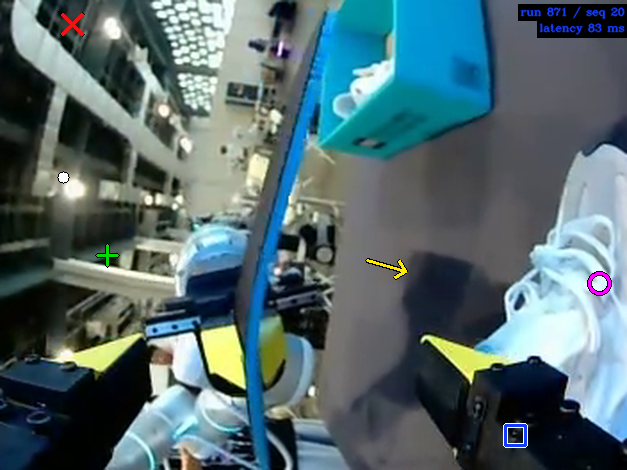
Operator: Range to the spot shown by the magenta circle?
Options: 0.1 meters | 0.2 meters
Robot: 0.2 meters
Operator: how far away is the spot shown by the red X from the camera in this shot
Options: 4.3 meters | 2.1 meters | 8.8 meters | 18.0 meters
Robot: 4.3 meters
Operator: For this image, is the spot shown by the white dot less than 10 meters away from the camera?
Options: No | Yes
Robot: Yes
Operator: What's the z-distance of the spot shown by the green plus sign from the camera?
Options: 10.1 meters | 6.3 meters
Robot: 6.3 meters
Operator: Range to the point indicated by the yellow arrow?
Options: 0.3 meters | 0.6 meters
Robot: 0.6 meters
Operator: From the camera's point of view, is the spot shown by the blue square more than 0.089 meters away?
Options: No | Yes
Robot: No
